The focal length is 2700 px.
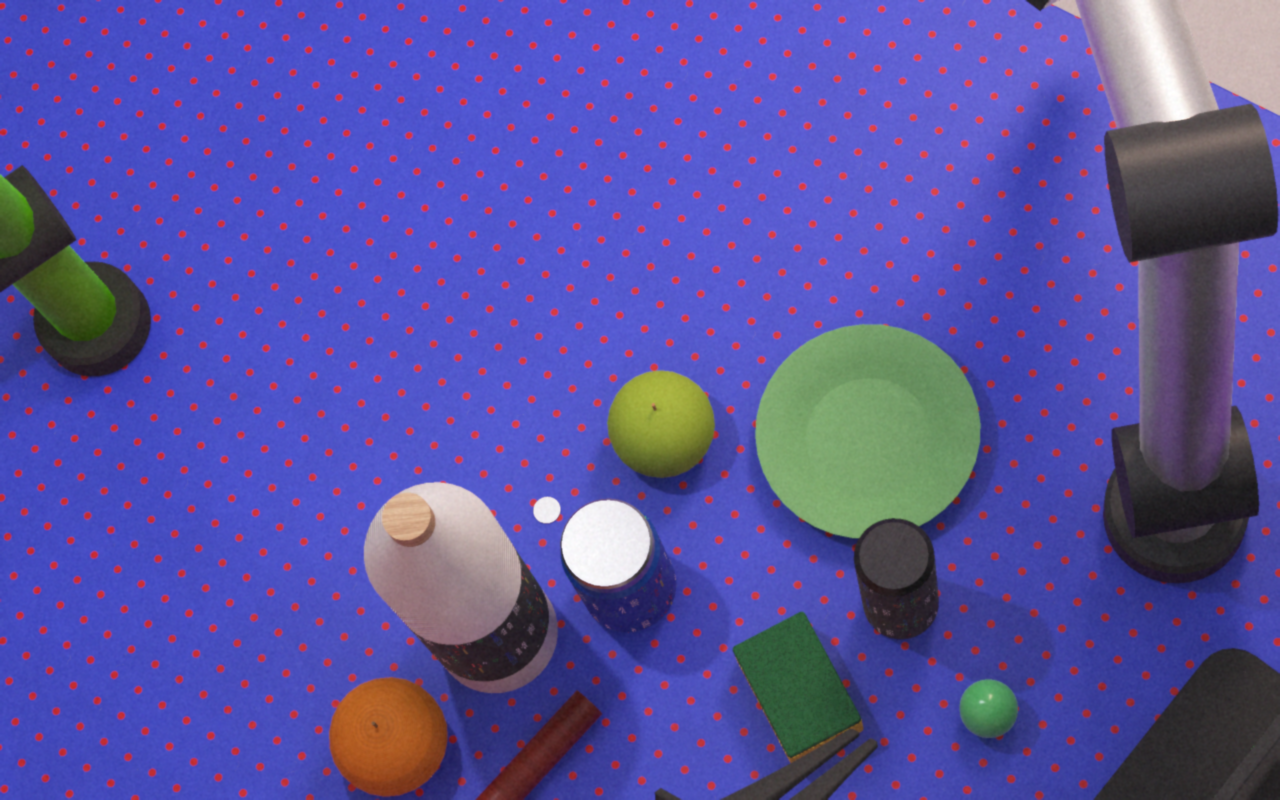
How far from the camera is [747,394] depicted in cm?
195.7

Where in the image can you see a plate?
(867,429)

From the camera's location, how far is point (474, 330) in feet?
6.56

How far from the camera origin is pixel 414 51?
2077mm

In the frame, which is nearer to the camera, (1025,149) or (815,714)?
(815,714)

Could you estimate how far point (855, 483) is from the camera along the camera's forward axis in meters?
1.92

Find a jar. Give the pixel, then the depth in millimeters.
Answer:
(617, 565), 1802 millimeters

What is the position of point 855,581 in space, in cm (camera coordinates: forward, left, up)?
(190.4, -15.2, -12.8)

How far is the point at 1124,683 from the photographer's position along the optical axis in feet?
6.10

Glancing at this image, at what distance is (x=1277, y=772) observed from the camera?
1551 mm

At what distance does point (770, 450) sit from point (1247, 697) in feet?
1.22

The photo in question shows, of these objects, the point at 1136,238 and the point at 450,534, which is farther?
the point at 450,534

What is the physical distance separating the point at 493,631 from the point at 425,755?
0.13 meters

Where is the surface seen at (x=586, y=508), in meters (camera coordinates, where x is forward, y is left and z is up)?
(1.817, 0.036, -0.073)

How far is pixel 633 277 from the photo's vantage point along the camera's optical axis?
6.551 ft

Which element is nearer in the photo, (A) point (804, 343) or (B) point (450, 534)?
(B) point (450, 534)

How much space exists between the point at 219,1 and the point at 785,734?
0.74 metres

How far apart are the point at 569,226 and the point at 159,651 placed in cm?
43.3

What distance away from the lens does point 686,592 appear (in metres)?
1.92
